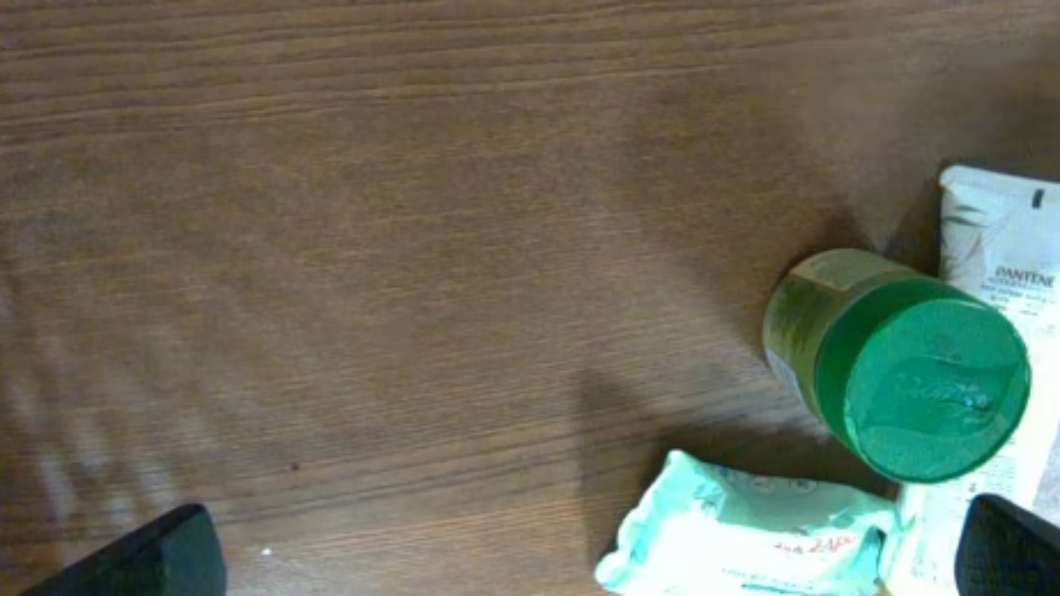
Would the green-lidded jar be too wide for fingers opened to 2.7 cm?
a. Yes b. No
Answer: a
Assuming the green packet stays put, should the green-lidded jar be carried down or up in the picture to reach it?
a. down b. up
Answer: a
Move the green packet, not the camera: which way, horizontally, gets it centred in the image?
a. left b. right
Answer: a
